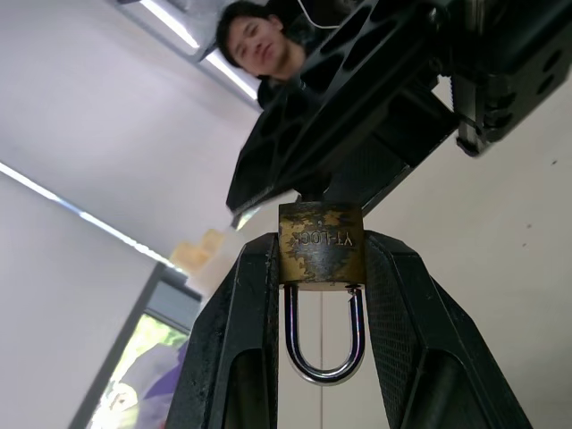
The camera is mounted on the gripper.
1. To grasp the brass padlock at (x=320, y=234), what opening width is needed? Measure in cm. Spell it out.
Two centimetres.
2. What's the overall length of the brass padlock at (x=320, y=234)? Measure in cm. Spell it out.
Five centimetres.
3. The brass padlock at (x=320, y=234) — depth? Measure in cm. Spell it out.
Nine centimetres.
